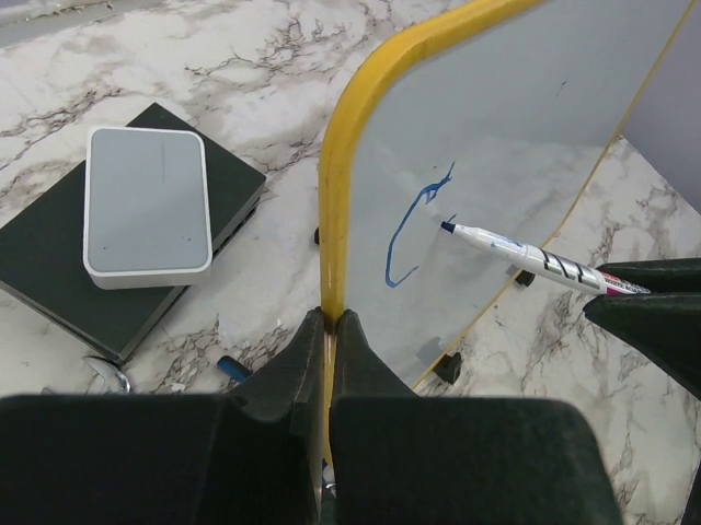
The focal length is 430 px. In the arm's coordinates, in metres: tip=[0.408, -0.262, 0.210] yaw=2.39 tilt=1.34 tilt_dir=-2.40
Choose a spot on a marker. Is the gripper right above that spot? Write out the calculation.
Marker: at (585, 279)
Where the gripper would land: (334, 322)
Gap right in the picture ≈ 0.093 m
Gap up in the picture ≈ 0.020 m
Picture right, in the arm's axes = (cos(yaw), sin(yaw)) = (cos(2.39), sin(2.39)) = (-0.731, 0.683)
Picture up, in the arm's axes = (-sin(yaw), cos(yaw)) = (-0.683, -0.731)
Move = gap right × picture right + gap up × picture up = 0.093 × (-0.731, 0.683) + 0.020 × (-0.683, -0.731) = (-0.082, 0.049) m
Goal = tip + move = (0.408, -0.262) + (-0.082, 0.049) = (0.326, -0.213) m
Length of the move = √((-0.082)² + 0.049²) = 0.096 m
Lined up (within 0.02 m)? 0.096 ≥ 0.02, so no
